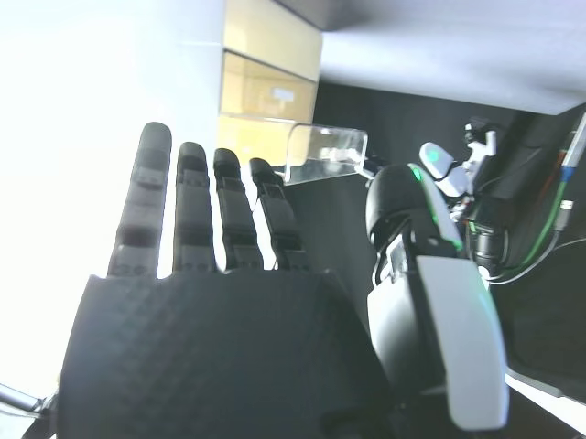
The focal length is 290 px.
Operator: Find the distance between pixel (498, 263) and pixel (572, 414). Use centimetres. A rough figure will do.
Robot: Around 25 cm
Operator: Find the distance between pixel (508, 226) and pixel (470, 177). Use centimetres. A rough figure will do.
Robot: Around 12 cm
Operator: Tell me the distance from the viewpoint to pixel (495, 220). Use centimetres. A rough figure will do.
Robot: Around 50 cm
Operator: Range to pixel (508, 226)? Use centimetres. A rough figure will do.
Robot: Around 50 cm
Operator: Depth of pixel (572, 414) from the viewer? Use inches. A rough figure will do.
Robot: Around 15 in
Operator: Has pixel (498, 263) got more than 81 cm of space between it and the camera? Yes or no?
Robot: No
